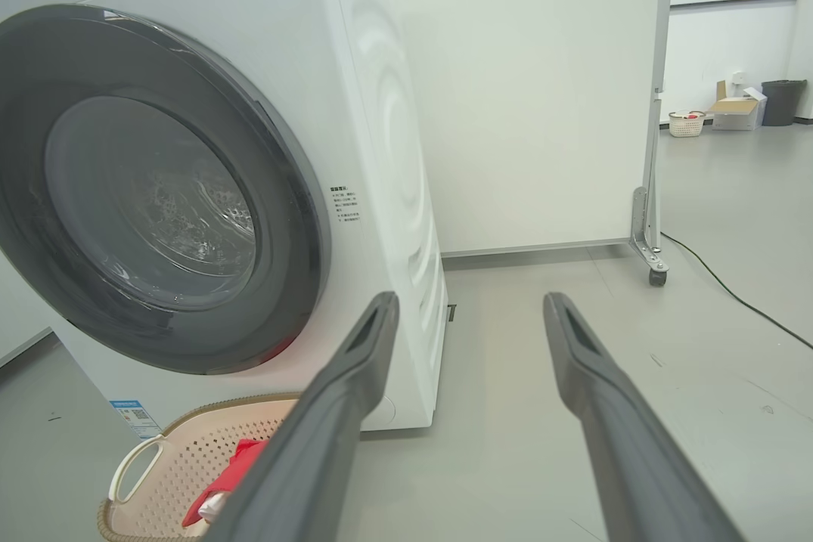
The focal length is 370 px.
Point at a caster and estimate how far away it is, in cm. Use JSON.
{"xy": [656, 276], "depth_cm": 95.2}
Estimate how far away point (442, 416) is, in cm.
69.4
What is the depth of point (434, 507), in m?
0.547
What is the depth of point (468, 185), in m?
1.056
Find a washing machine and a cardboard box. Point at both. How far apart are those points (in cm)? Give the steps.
Washing machine: pixel (206, 208), depth ≈ 46.8 cm
Cardboard box: pixel (737, 113), depth ≈ 270.0 cm
Difference in the image plane ≈ 276.8 cm
Depth difference = 270.0 - 46.8 = 223.2 cm
Distance = √(difference in the image plane² + depth difference²) = √(276.8² + 223.2²) = 355.6 cm
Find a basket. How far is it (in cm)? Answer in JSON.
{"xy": [139, 518], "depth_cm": 48.4}
